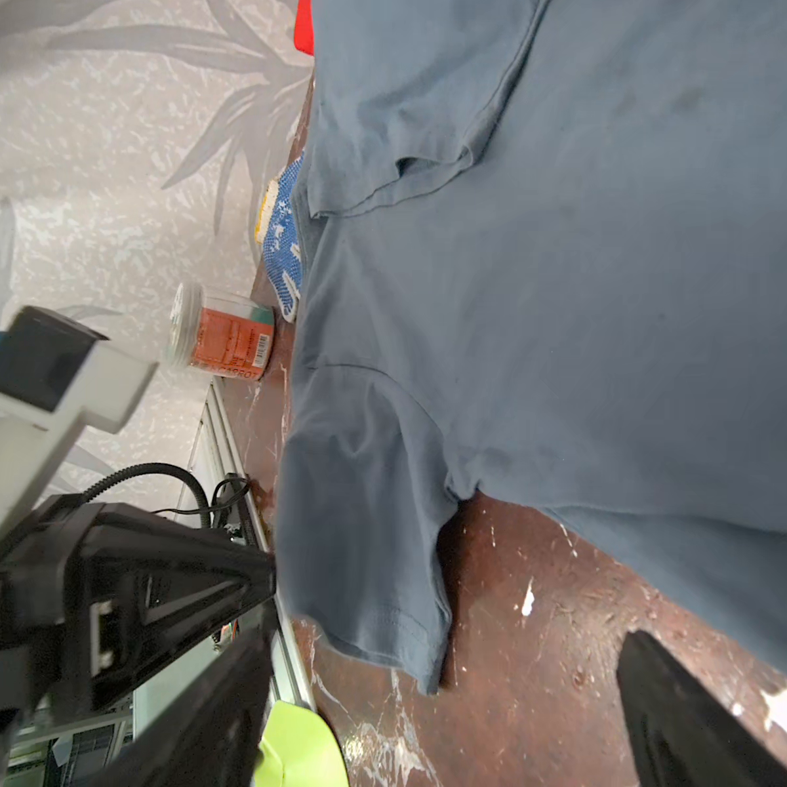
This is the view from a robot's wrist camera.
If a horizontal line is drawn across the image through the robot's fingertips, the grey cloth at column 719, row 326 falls above it.
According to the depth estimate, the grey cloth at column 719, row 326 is 0.135 metres from the camera.
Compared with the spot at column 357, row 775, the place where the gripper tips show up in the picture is higher.
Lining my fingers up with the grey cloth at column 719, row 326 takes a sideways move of 0.087 metres right.
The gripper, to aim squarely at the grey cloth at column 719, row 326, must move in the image up.
